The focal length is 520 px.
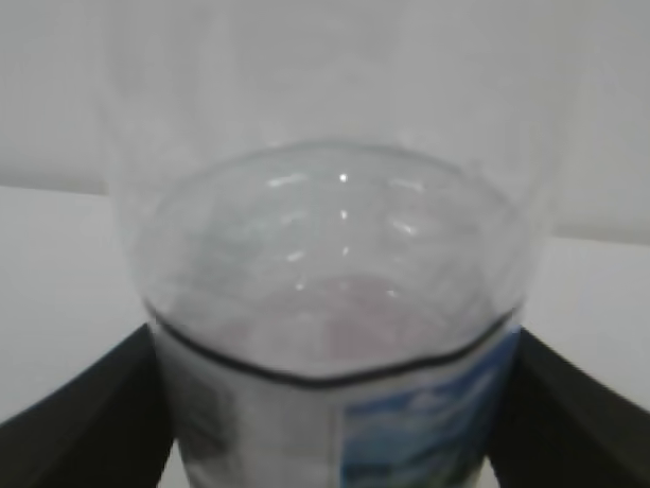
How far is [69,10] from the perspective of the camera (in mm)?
292

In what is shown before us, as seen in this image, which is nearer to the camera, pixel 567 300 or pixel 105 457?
pixel 105 457

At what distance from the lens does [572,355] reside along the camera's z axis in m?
0.225

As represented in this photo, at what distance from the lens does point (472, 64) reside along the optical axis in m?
0.273

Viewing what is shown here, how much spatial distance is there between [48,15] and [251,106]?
0.411 feet

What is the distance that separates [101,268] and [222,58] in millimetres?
133

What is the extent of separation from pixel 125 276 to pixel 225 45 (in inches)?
5.41

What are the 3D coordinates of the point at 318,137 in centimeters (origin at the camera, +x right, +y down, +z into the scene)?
(-0.4, -6.5, 31.4)

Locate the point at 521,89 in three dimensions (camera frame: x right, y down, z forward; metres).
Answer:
(0.105, -0.083, 0.277)

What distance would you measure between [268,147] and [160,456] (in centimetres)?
24.4

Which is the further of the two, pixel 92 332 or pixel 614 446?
pixel 92 332

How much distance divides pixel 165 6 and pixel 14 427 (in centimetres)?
26.4

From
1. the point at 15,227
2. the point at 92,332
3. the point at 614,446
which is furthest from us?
the point at 15,227

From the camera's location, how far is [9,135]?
350 millimetres

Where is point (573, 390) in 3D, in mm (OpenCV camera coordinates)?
(39, 23, 83)

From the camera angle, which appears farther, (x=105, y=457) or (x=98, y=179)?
(x=98, y=179)

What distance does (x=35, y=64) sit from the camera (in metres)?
0.316

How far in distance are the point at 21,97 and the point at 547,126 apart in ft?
1.052

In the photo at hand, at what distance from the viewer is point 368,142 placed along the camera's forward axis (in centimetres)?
31.1

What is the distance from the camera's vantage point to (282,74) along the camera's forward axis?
0.961 feet

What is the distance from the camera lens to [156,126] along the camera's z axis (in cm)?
32.5

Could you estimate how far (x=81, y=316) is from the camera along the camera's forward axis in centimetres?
24.5

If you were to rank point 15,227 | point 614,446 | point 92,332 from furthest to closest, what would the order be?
point 15,227 → point 92,332 → point 614,446
